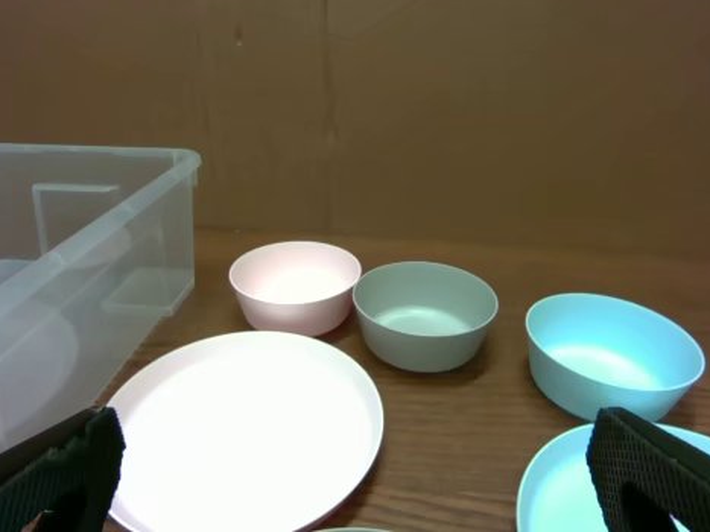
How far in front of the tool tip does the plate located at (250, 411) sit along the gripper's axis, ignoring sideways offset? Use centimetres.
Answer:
Around 20.4 centimetres.
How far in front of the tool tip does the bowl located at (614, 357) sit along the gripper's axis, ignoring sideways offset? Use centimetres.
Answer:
Around 26.0 centimetres.
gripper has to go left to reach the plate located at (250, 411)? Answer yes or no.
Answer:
Yes.
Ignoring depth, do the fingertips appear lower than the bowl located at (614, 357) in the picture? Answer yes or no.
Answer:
Yes.
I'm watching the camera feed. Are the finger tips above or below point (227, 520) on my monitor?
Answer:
Above.
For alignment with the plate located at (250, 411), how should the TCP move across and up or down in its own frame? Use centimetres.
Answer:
7.2 centimetres left, 17.7 centimetres down.
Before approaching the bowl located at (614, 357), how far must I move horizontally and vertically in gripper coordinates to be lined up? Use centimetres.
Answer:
21.6 centimetres right, 17.0 centimetres down.
